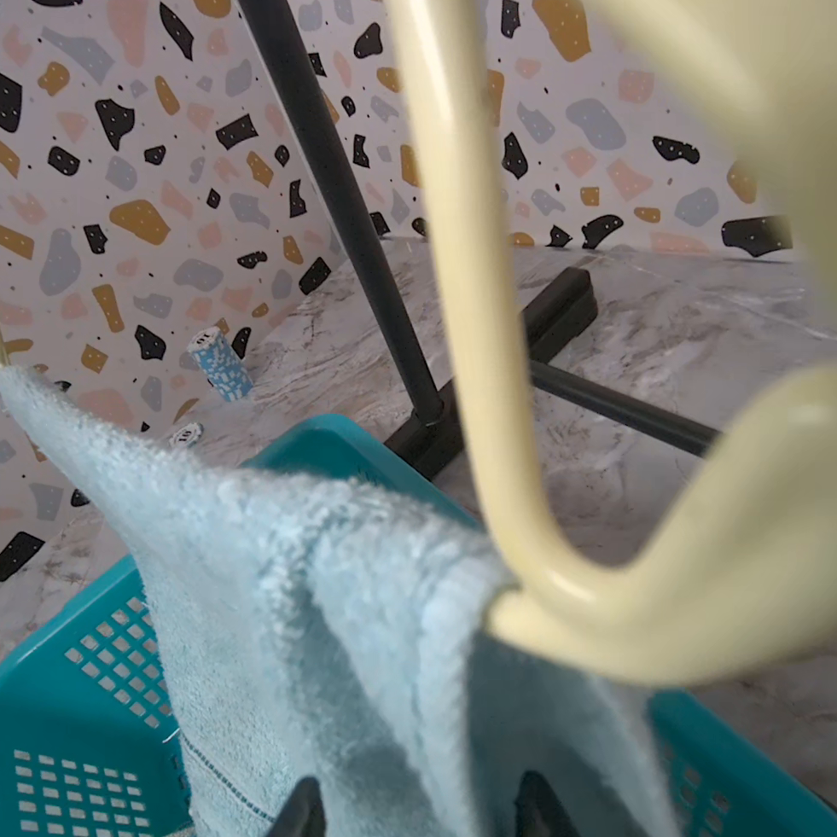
To place the light-blue towel at (316, 586) at the teal basket at (77, 786), the robot would have to move it horizontally to the left in the image.
For the teal basket at (77, 786) versus the light-blue towel at (316, 586) in the camera frame, the vertical direction is down.
the depth move for the teal basket at (77, 786) to reach the light-blue towel at (316, 586), relative to the camera, is closer
